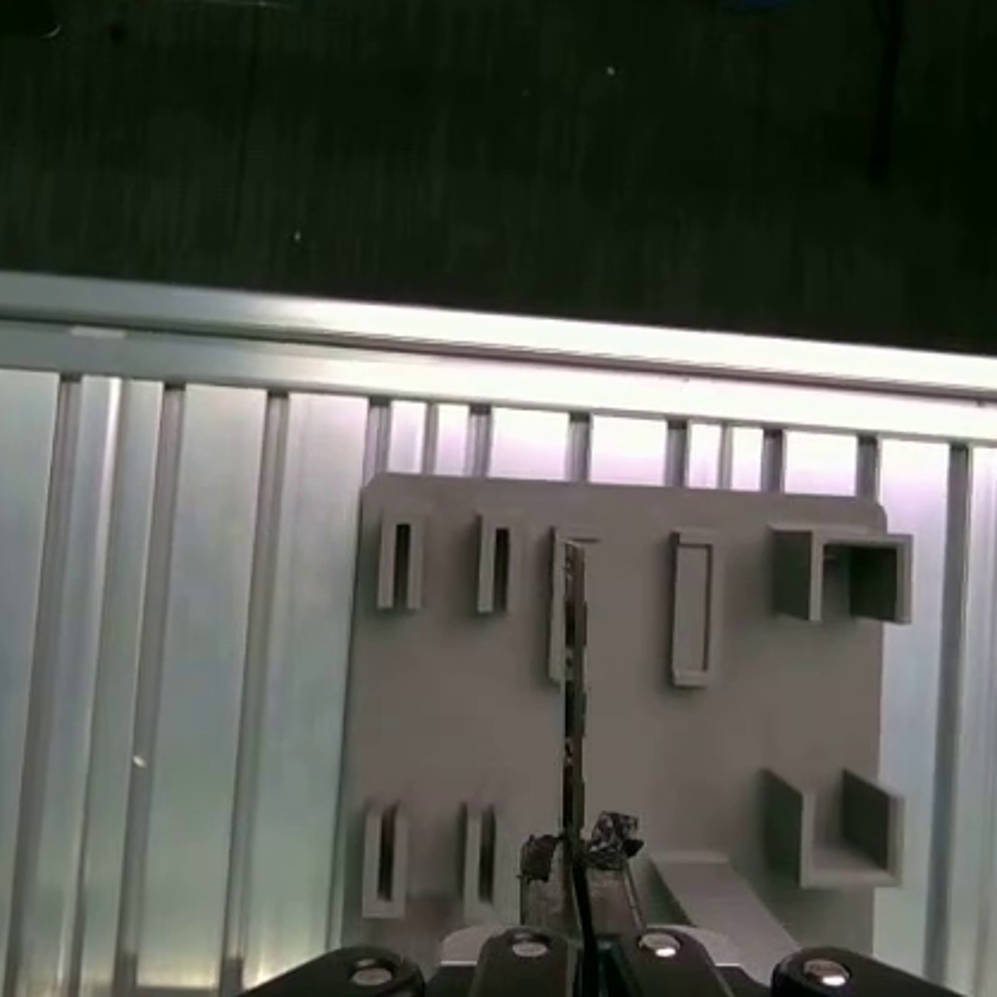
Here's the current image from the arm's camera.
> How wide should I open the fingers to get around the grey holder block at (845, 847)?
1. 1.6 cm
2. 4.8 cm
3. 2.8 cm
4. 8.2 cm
2. 4.8 cm
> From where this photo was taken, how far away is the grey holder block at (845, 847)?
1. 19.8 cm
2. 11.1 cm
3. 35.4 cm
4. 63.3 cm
3. 35.4 cm
